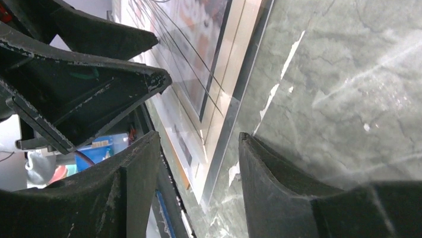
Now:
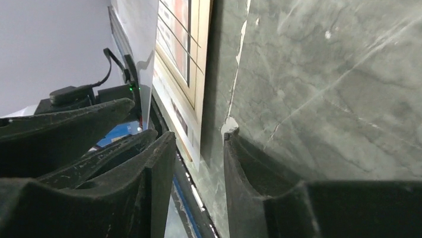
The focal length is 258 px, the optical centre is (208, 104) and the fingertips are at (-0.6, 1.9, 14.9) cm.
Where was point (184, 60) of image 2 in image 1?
[200, 96]
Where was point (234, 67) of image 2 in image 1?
[256, 119]
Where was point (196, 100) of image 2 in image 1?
[209, 138]
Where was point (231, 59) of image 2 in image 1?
[254, 111]
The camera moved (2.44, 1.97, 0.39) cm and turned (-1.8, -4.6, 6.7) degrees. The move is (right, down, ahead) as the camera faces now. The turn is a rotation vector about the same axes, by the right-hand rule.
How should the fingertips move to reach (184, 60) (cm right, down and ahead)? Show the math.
Same point in image 1: (200, 96)
Lens distortion: small
Without the rotation = (200, 96) rotated by (1.8, 4.6, -6.7) degrees = (219, 88)
Shift in x = 219 - 184 = 35 px
Pixels from centre = 219 - 208 = 11 px
Depth = (focal length × move right - pixels from centre × move ahead) / shift = (258 × 2.44 - 11 × 0.39) / 35 = (629.52 - 4.29) / 35 = 625.23 / 35 = 17.9 cm
Right of the camera = (x - centre x) × depth / focal length = (184 - 208) × 17.9 / 258 = -1.7 cm
Down from the camera = (y - centre y) × depth / focal length = (60 - 104) × 17.9 / 258 = -3.1 cm
Offset = (right, down, depth) - fingertips = (-1.7, -3.1, 17.9) - (-0.6, 1.9, 14.9) = (-1.1, -5.0, 3.0) cm
Would the fingertips close on that exact spot? no
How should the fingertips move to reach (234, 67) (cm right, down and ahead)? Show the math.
Same point in image 1: (256, 119)
Lens distortion: small
Without the rotation = (256, 119) rotated by (1.8, 4.6, -6.7) degrees = (279, 104)
Shift in x = 279 - 234 = 45 px
Pixels from centre = 279 - 208 = 71 px
Depth = (focal length × move right - pixels from centre × move ahead) / shift = (258 × 2.44 - 71 × 0.39) / 45 = (629.52 - 27.69) / 45 = 601.83 / 45 = 13.4 cm
Right of the camera = (x - centre x) × depth / focal length = (234 - 208) × 13.4 / 258 = 1.4 cm
Down from the camera = (y - centre y) × depth / focal length = (67 - 104) × 13.4 / 258 = -1.9 cm
Offset = (right, down, depth) - fingertips = (1.4, -1.9, 13.4) - (-0.6, 1.9, 14.9) = (2.0, -3.8, -1.5) cm
Would the fingertips close on that exact spot? no
